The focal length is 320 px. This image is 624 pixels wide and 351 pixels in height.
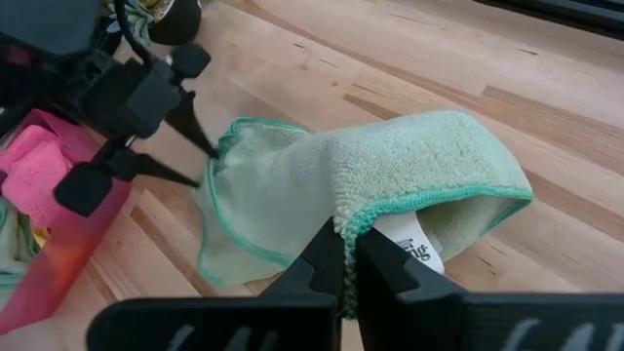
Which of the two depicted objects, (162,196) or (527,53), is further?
(162,196)

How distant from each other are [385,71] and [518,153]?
14.6cm

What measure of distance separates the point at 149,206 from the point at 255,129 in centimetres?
18.5

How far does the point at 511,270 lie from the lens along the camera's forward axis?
24.9 centimetres

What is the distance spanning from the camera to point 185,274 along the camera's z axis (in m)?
0.369

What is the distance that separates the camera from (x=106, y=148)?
0.859 feet

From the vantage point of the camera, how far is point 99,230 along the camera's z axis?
42.6cm

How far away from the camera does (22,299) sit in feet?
1.273

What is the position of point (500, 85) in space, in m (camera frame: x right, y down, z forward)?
(0.163, -0.082, 0.280)

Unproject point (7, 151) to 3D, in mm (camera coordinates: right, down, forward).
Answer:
(-437, -36, 439)

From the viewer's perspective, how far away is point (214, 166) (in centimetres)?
35.6

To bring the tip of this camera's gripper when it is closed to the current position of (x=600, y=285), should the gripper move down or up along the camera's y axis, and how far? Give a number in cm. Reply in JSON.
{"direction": "down", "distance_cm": 6.0}

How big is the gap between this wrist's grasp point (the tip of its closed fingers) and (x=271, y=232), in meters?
0.195

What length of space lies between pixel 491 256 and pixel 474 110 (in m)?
0.128

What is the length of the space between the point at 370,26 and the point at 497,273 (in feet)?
0.890

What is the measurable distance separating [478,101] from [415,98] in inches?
2.17

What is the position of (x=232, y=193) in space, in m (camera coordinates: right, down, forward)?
(-0.089, 0.017, 0.327)

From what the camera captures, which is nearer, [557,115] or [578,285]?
[578,285]

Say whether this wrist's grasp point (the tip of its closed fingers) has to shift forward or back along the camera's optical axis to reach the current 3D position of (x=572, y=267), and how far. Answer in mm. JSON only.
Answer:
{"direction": "forward", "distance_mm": 126}

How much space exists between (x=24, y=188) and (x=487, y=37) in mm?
569

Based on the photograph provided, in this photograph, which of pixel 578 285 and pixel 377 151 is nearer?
pixel 377 151

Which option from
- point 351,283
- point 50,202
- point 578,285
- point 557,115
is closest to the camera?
point 351,283

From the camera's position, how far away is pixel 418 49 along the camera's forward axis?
31.5 centimetres

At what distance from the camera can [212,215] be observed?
0.351 meters

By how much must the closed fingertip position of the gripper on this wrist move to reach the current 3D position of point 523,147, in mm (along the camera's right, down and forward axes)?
(162, -43, 155)

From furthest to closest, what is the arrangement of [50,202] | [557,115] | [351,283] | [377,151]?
[50,202], [557,115], [377,151], [351,283]

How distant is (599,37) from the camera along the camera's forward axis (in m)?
0.258
